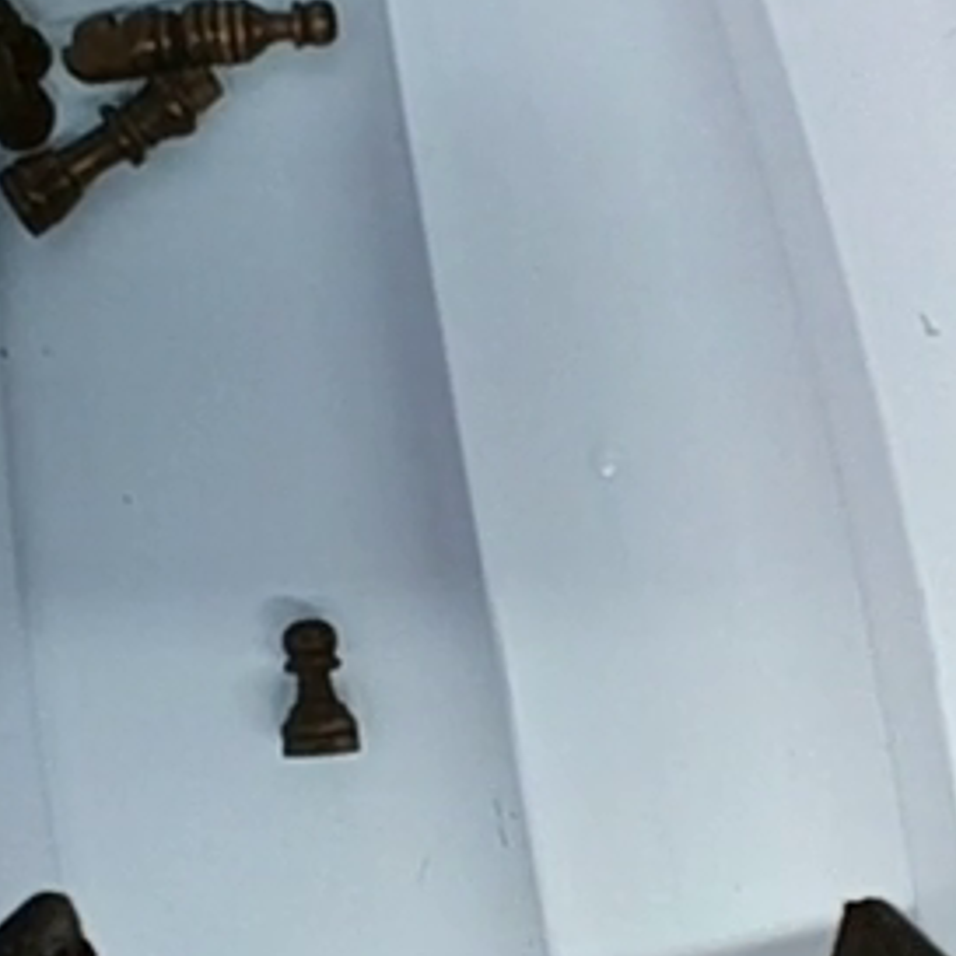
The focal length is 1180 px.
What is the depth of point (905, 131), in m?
0.266
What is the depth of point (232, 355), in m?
0.254
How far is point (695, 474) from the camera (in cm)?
24.6
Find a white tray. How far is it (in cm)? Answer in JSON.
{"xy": [625, 358], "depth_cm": 25.3}
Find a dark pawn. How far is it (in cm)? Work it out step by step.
Position in the image: (313, 691)
Edge pixels: (320, 618), (320, 758)
Apparent size = 758 − 618 = 140 px
True size ≈ 2.8 cm
Depth = focal length × true size / apparent size = 1180 × 2.8 / 140 = 23.6 cm
